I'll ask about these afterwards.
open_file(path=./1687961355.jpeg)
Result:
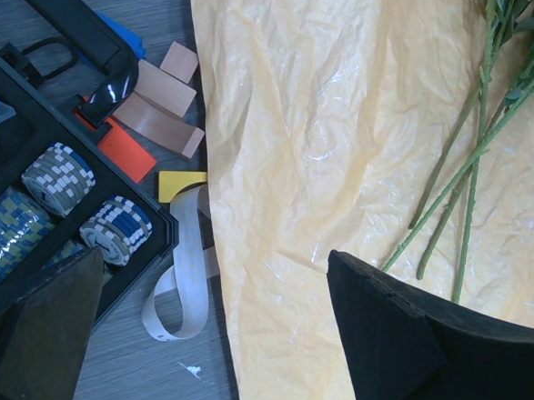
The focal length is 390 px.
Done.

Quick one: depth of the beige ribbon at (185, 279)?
31.2 cm.
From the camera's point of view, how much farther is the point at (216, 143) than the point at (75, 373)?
About 19.1 cm.
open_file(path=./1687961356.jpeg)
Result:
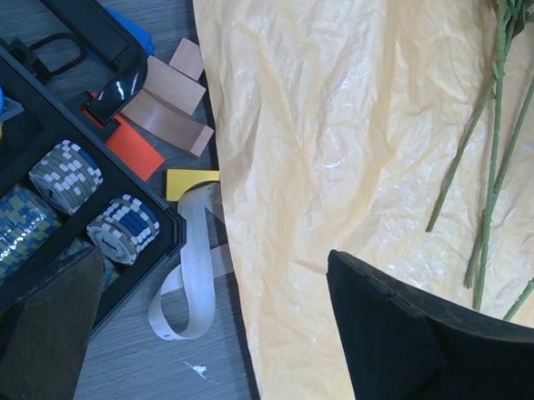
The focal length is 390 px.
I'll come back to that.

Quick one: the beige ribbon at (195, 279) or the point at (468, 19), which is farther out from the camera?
I think the point at (468, 19).
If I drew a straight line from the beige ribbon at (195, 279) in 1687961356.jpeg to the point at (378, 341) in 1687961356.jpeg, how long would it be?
22.2 cm or so.
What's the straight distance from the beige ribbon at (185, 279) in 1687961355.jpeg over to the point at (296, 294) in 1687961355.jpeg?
Somewhere around 9.8 cm.
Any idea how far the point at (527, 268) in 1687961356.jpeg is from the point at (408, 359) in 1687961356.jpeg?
Looks like 39.3 cm.
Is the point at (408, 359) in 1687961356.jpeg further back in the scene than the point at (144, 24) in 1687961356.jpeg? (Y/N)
N
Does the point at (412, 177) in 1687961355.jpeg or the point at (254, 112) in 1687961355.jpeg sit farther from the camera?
The point at (412, 177) in 1687961355.jpeg, by depth.
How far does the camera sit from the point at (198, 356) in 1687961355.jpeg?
It's 32.8 cm away.
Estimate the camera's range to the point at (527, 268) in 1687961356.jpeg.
I'd say 41.2 cm.
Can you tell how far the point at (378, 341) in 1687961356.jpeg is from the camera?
It's roughly 10.5 cm from the lens.
